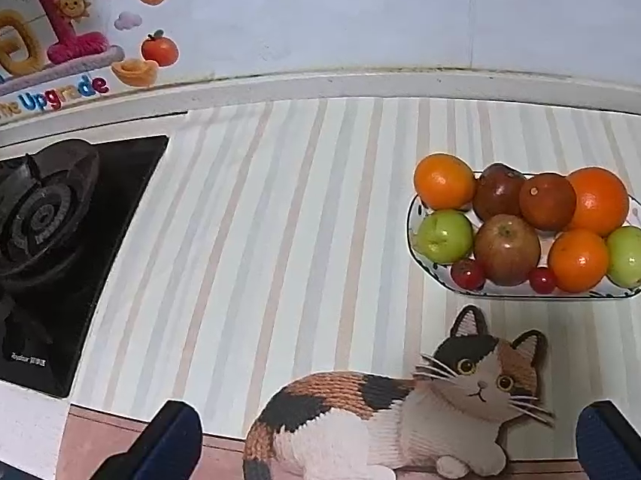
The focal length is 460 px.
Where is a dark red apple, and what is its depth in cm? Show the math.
Location: (505, 243)
Edge pixels: (480, 228), (531, 270)
Size in pixels = √((531 - 480)² + (270 - 228)²) = 66 px
Physical size ≈ 6.2 cm
Depth = focal length · physical size / size in pixels = 460 · 6.2 / 66 = 43.2 cm
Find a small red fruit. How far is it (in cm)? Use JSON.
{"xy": [468, 276], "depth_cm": 42.4}
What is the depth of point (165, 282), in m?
0.486
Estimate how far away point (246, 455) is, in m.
0.382
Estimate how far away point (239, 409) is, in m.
0.407
